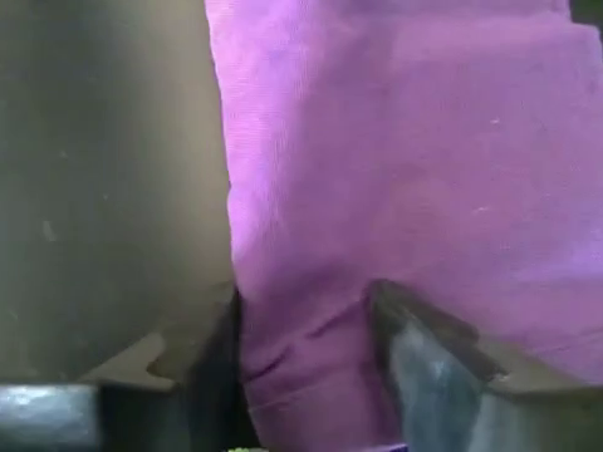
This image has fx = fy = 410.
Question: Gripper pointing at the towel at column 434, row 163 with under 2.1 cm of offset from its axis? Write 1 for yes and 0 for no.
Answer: 0

